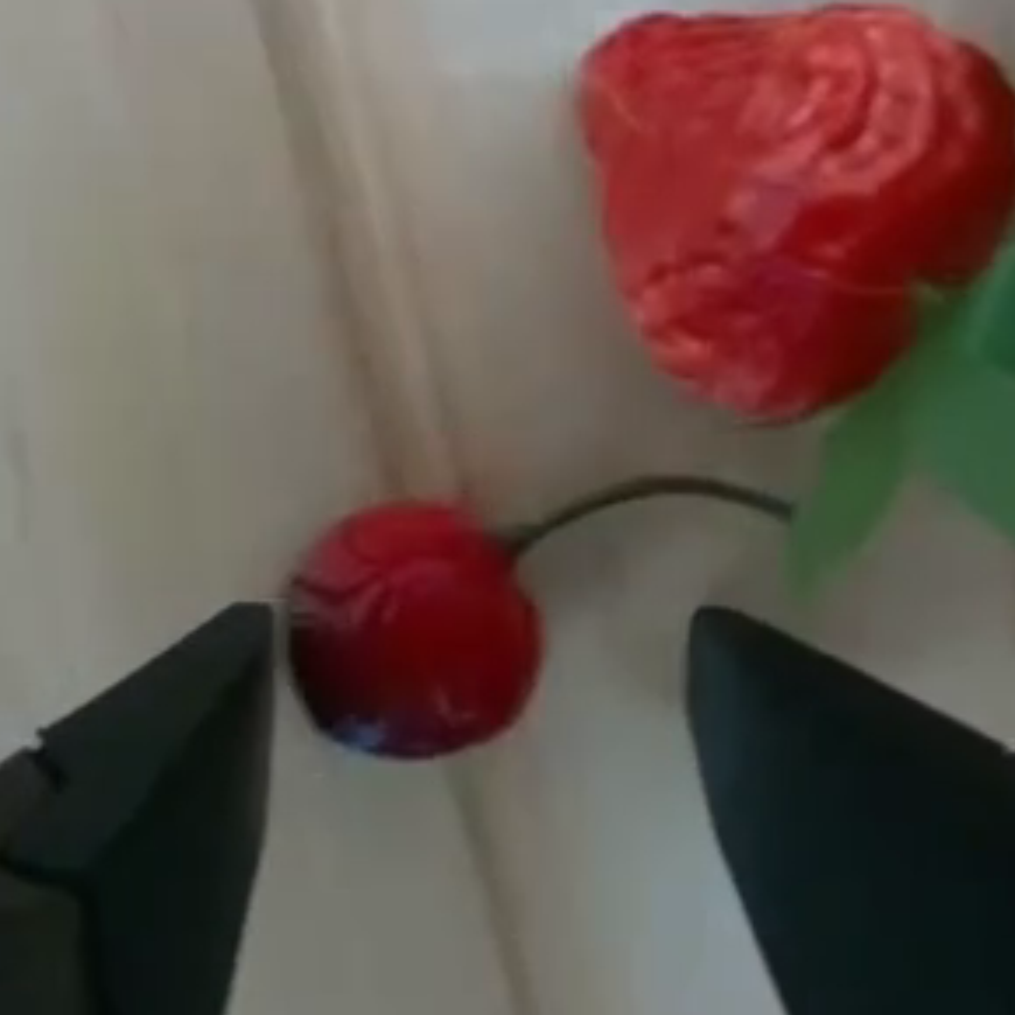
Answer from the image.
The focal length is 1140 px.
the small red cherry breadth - 21 millimetres
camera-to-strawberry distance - 75 millimetres
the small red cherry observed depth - 92 millimetres
